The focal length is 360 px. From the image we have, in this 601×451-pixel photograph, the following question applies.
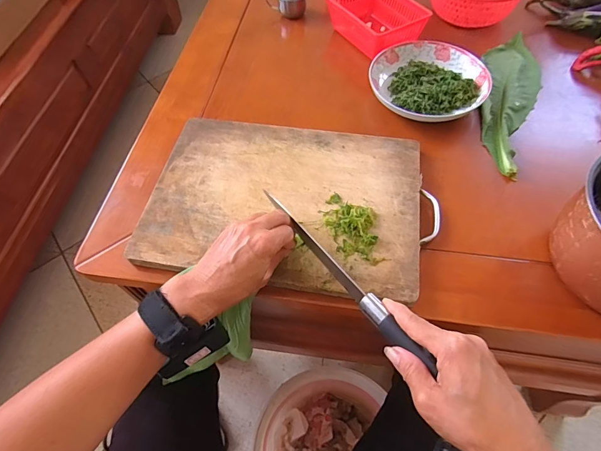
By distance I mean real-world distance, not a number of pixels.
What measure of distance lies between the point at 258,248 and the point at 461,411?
0.660ft

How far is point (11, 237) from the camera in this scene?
0.83 meters

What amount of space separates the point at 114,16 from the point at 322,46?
916 millimetres

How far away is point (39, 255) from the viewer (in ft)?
3.19

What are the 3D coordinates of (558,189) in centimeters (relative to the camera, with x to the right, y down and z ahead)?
(33.2, -4.6, 47.1)

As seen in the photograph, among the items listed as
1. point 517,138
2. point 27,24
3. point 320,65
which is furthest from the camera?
point 27,24

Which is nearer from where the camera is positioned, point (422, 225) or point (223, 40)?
point (422, 225)

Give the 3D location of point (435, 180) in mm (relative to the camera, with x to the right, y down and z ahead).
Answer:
(182, -60, 492)

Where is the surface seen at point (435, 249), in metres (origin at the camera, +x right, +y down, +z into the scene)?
(0.162, 0.029, 0.437)

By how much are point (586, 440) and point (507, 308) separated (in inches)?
26.59

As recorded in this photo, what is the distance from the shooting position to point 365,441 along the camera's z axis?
0.48m

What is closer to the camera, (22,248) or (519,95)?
(519,95)

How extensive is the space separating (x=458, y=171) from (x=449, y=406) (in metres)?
0.34

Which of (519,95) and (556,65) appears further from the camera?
(556,65)

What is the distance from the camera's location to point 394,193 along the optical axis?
0.46 metres

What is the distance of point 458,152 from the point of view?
0.51 m

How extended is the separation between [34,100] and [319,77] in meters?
0.74

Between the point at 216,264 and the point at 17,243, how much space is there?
77.8 centimetres

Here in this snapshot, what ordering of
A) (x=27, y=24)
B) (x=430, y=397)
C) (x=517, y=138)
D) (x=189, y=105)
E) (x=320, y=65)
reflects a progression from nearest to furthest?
(x=430, y=397) < (x=517, y=138) < (x=189, y=105) < (x=320, y=65) < (x=27, y=24)

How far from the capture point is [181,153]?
50.6 cm

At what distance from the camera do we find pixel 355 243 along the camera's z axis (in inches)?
16.65

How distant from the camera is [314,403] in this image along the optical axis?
0.80m

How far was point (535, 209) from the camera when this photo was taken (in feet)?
1.51
